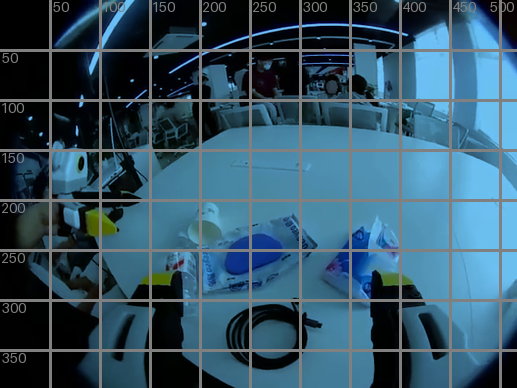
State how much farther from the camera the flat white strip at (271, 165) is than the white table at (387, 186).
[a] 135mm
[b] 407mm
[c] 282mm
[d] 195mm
[d]
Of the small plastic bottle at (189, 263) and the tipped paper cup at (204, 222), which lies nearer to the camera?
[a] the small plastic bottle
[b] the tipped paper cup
[a]
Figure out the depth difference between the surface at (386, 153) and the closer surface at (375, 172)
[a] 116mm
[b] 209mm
[a]
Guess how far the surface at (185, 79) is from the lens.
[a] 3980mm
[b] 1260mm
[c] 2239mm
[a]
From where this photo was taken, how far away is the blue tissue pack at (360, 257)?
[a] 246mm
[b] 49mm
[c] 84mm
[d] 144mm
[a]
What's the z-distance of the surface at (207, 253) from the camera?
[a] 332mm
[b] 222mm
[a]
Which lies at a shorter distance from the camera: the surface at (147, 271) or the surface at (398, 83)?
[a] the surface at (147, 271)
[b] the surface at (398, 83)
[a]
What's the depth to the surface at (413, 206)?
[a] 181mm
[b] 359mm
[b]
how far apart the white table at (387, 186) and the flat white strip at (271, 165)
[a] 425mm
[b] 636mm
[a]
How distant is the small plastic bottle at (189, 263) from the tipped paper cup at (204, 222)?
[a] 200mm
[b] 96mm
[b]
